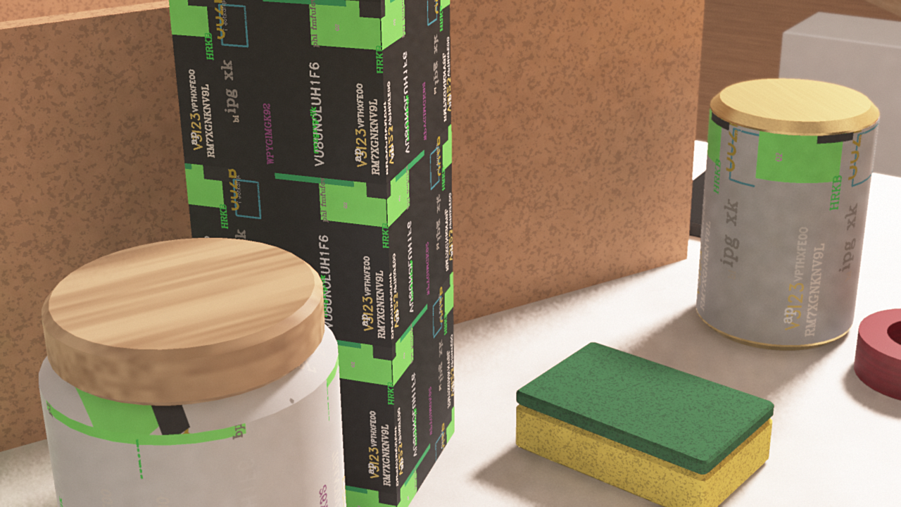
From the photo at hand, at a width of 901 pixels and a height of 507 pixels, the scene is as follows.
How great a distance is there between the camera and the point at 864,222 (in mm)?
589

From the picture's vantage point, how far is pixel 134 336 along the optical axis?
1.016 feet

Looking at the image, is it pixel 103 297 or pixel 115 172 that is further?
pixel 115 172

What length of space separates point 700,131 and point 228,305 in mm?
3112

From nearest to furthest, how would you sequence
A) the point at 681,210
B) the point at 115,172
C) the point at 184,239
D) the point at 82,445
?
the point at 82,445 → the point at 184,239 → the point at 115,172 → the point at 681,210

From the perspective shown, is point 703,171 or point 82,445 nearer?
point 82,445

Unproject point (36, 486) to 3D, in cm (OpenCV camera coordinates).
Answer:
(-16.0, 9.0, 50.4)

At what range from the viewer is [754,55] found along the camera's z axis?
4006 mm

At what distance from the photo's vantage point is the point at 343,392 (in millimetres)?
463

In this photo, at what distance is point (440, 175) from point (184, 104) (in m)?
0.097

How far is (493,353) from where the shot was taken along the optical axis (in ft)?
1.972

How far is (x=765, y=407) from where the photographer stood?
501mm

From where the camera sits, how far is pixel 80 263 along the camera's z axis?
1.700ft

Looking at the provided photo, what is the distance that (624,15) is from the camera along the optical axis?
2.028 feet

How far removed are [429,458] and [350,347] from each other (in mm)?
75

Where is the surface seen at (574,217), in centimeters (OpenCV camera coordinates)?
(6.1, -1.8, 64.5)

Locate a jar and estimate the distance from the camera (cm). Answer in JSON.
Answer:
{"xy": [192, 380], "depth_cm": 30.5}

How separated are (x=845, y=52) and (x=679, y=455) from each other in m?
2.621

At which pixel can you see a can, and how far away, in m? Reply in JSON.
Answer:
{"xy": [785, 211], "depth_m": 0.569}
